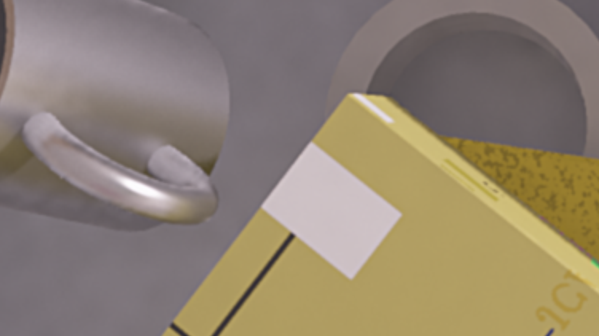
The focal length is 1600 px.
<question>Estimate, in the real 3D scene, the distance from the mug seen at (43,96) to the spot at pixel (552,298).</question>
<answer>They're about 5.4 inches apart.</answer>
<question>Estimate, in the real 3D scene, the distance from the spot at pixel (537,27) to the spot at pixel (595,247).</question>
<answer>They're about 3.2 inches apart.</answer>
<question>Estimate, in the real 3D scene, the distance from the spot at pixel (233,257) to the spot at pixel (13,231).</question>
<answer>They're about 8.4 inches apart.</answer>
